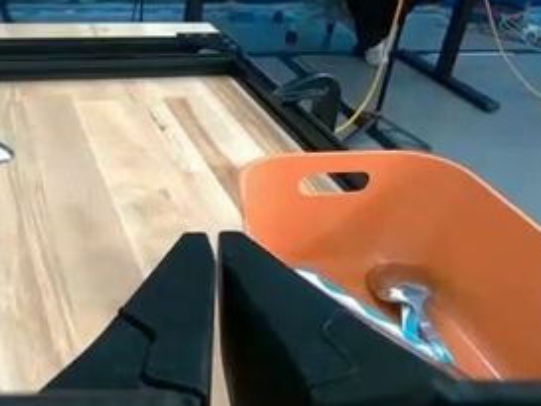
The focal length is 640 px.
**depth from camera for the point at 248,2
Tell me briefly.**
About 12.0 ft.

**depth from camera for the point at 456,36
Tell me briefly.**
About 11.0 ft.

**depth from camera for the point at 431,109
Tell me briefly.**
About 10.1 ft.

**depth from camera for the point at 86,6
Tell me briefly.**
About 11.0 ft.

**depth from camera for the point at 222,248
Tell me briefly.**
About 0.3 ft.

**depth from camera for the point at 436,56
Tell me briefly.**
About 11.9 ft.

**i need the depth for the point at 274,4
Tell me briefly.**
Approximately 12.0 ft.

